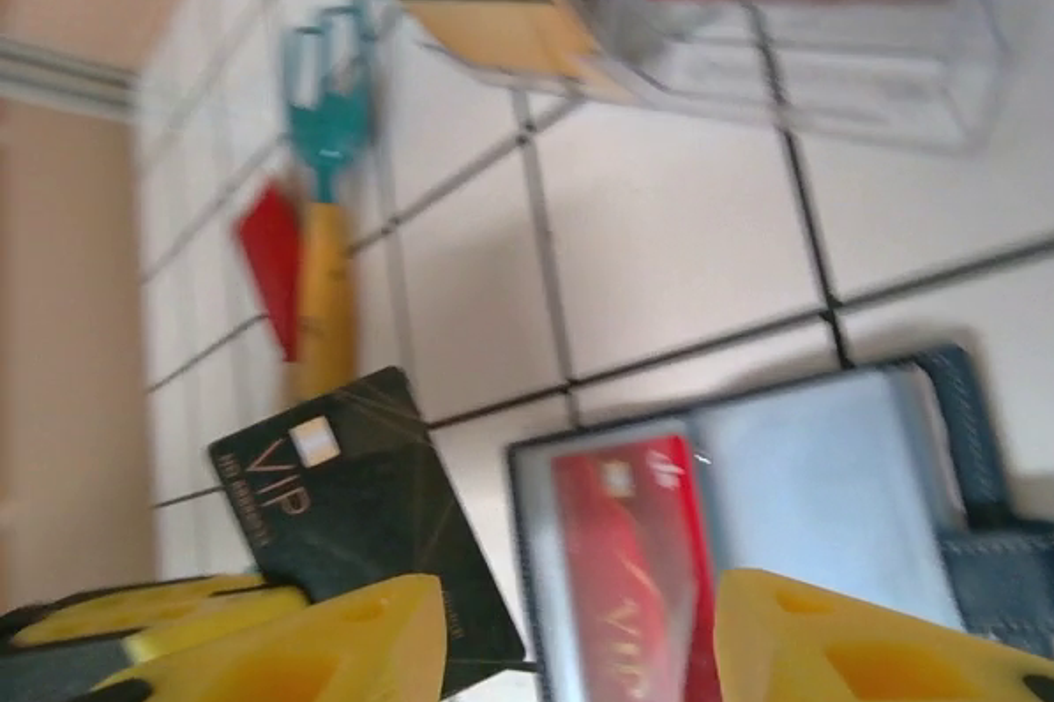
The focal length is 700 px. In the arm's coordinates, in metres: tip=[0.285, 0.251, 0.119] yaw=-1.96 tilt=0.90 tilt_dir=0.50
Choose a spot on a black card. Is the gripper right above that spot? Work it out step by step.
Black card: pixel (362, 517)
Going straight down, the gripper lands at: (870, 510)
Gap right in the image ~ -0.099 m
Gap up in the image ~ -0.003 m
Image right, in the arm's axes = (cos(yaw), sin(yaw)) = (cos(-1.96), sin(-1.96)) = (-0.379, -0.925)
Image up, in the arm's axes = (-sin(yaw), cos(yaw)) = (0.925, -0.379)
Move = gap right * image right + gap up * image up = -0.099 * (-0.379, -0.925) + (-0.003) * (0.925, -0.379) = (0.035, 0.093) m
Target = tip + move = (0.285, 0.251) + (0.035, 0.093) = (0.320, 0.344) m
Distance to move = sqrt(0.035**2 + 0.093**2) = 0.099 m
Lined up (within 0.02 m)? 0.099 >= 0.02, so no
